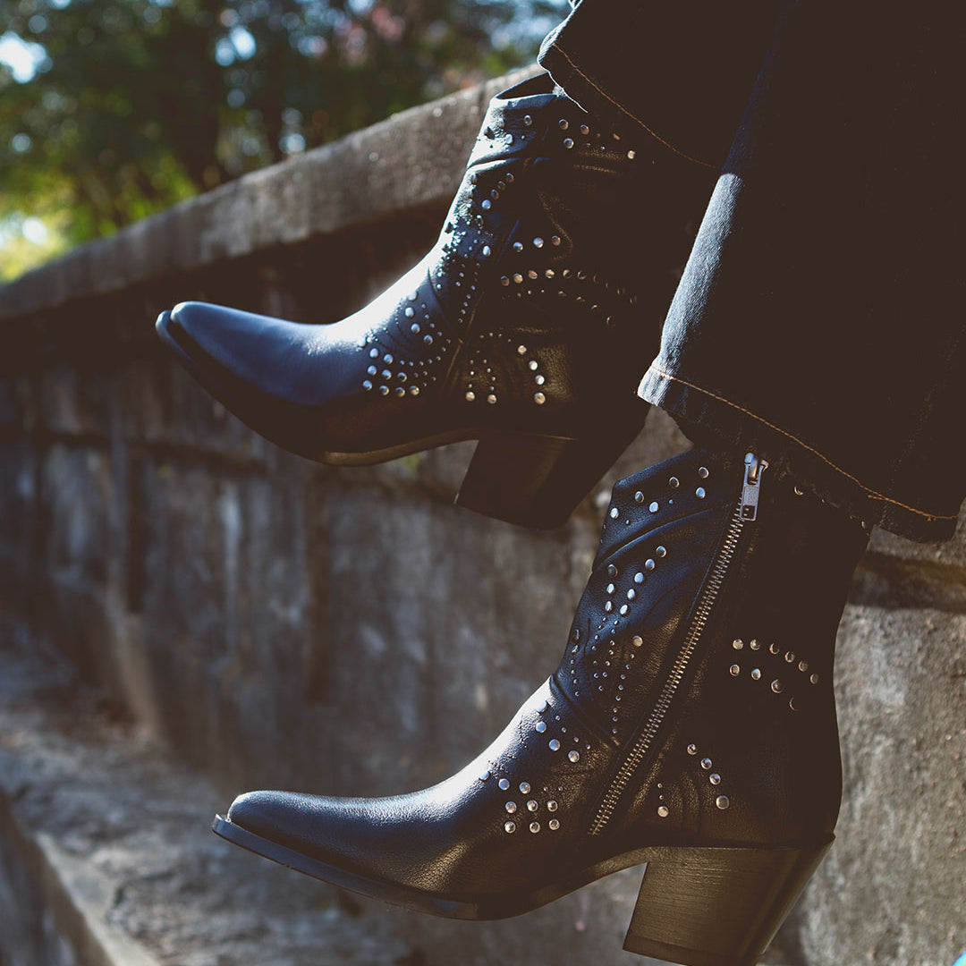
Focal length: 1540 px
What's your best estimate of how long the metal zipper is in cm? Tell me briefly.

Somewhere around 19cm.

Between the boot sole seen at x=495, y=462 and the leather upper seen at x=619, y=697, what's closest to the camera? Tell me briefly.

The leather upper is closer.

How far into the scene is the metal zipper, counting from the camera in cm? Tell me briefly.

The depth is 70cm.

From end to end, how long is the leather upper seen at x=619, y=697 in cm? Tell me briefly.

Roughly 28cm.

